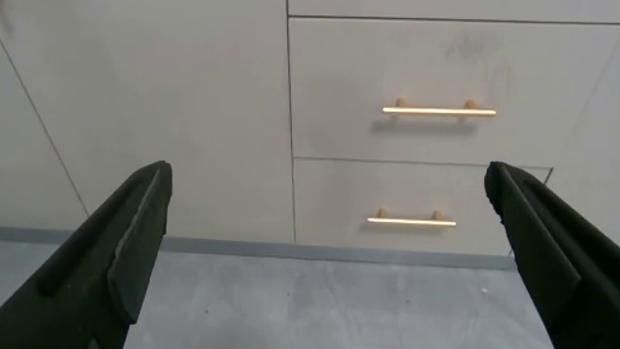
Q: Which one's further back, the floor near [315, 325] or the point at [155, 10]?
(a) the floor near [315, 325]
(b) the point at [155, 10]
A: (a) the floor near [315, 325]
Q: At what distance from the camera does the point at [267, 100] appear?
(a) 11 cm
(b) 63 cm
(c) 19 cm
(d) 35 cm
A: (b) 63 cm
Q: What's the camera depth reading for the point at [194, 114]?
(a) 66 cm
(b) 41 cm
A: (a) 66 cm
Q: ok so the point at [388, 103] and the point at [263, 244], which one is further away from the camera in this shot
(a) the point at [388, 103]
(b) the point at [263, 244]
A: (b) the point at [263, 244]
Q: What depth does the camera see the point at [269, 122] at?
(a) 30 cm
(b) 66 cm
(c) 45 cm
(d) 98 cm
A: (b) 66 cm
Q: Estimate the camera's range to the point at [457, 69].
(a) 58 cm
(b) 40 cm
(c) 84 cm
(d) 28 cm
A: (a) 58 cm
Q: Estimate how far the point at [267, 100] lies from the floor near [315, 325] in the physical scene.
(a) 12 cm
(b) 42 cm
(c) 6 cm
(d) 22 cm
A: (b) 42 cm
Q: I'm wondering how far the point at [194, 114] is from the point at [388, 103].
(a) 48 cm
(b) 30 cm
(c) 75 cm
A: (b) 30 cm
